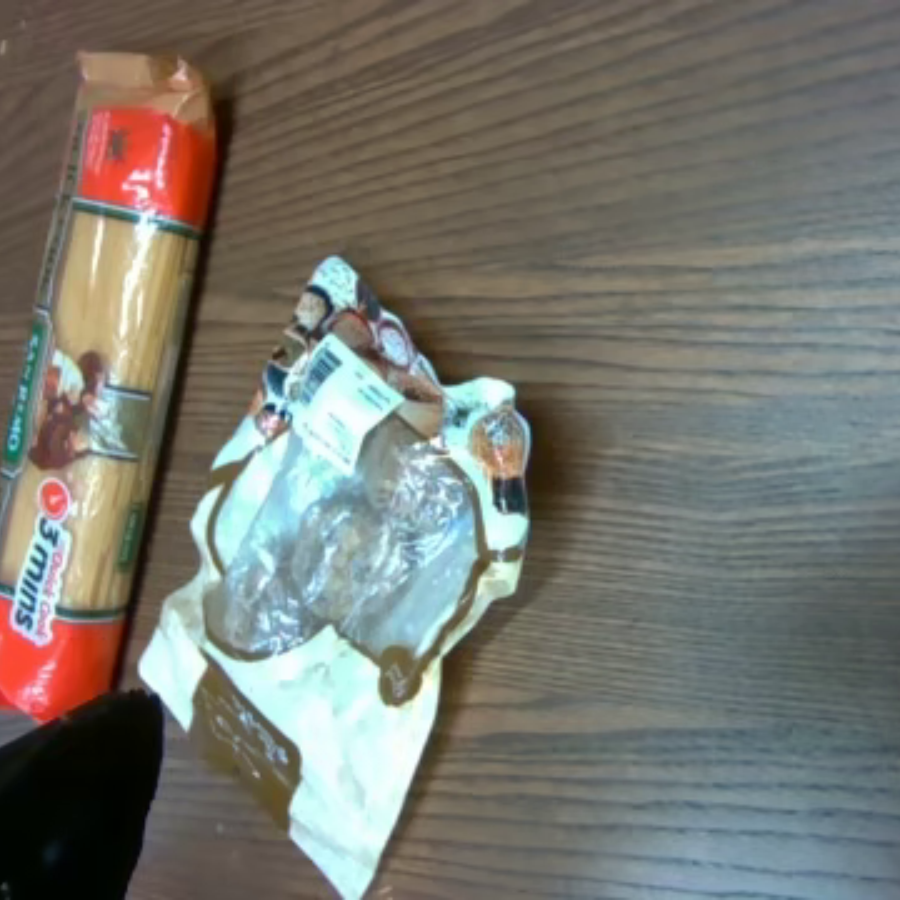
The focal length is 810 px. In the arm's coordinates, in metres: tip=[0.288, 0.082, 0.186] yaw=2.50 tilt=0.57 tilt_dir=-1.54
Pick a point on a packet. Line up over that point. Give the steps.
Packet: pixel (361, 526)
Spot straight below the gripper: (758, 553)
Gap right in the picture: about -0.141 m
Gap up in the picture: about 0.005 m
Picture right, in the arm's axes = (cos(yaw), sin(yaw)) = (cos(2.50), sin(2.50)) = (-0.801, 0.598)
Picture up, in the arm's axes = (-sin(yaw), cos(yaw)) = (-0.598, -0.801)
Move = gap right * picture right + gap up * picture up = -0.141 * (-0.801, 0.598) + 0.005 * (-0.598, -0.801) = (0.110, -0.088) m
New position = tip + move = (0.288, 0.082) + (0.110, -0.088) = (0.398, -0.006) m
Length of the move = sqrt(0.110^2 + (-0.088)^2) = 0.141 m
Lined up before moving (within 0.02 m)? 0.141 >= 0.02, so no
